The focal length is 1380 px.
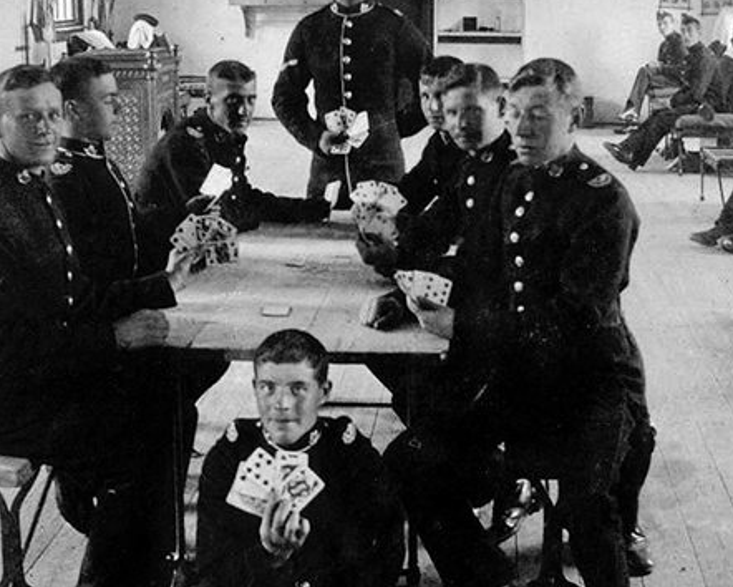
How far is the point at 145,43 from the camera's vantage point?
548 inches

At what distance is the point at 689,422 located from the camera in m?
5.23

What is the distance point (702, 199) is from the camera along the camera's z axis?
10.7m

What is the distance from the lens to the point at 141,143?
429 inches

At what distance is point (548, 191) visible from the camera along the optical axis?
3.38 m

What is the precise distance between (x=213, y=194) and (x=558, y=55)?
38.5 ft

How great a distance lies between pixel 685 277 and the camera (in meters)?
7.91

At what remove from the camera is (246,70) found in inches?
184

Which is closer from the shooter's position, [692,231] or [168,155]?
[168,155]

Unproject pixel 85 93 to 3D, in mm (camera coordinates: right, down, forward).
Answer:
(-778, -553, 3815)

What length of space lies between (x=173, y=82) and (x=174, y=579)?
8.85 m

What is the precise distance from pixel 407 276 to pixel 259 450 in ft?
2.22

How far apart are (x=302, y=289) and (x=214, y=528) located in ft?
3.35

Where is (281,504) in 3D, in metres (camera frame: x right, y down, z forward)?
(-0.18, 0.44, 2.88)

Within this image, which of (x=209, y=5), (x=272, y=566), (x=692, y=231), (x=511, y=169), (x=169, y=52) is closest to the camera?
(x=272, y=566)

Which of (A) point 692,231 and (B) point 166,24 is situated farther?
(B) point 166,24

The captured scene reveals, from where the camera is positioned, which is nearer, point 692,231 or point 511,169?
point 511,169

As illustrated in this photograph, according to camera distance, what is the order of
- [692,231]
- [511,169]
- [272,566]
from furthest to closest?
[692,231], [511,169], [272,566]

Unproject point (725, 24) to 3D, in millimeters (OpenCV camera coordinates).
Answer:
(3740, -2808, 14572)

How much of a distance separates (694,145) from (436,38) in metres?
3.42

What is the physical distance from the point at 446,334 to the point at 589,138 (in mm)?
11347

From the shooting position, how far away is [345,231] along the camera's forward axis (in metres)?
4.73

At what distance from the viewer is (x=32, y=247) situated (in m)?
3.29
